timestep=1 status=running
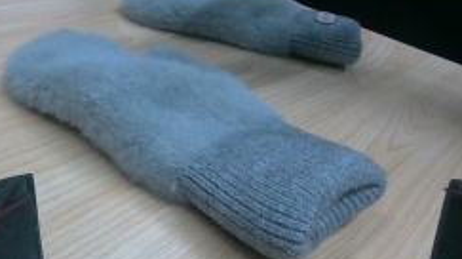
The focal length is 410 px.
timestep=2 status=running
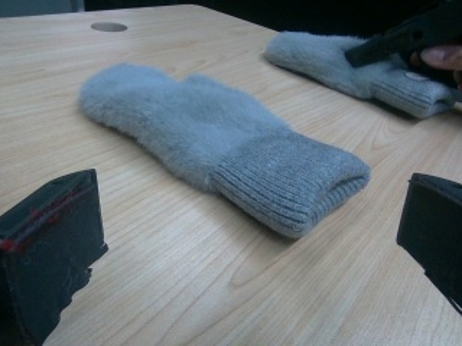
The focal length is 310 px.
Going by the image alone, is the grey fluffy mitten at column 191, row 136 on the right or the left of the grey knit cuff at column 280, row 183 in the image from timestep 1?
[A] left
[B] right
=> A
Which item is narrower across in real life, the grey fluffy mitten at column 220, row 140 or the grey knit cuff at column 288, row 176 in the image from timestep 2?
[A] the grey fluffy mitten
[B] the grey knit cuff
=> B
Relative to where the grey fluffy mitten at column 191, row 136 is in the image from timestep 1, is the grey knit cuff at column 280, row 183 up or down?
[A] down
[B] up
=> A
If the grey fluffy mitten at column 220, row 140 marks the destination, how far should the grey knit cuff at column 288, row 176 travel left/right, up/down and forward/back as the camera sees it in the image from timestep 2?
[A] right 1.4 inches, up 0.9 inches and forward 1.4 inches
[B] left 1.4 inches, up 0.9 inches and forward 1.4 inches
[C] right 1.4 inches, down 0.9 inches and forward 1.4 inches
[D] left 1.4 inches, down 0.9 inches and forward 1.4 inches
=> B
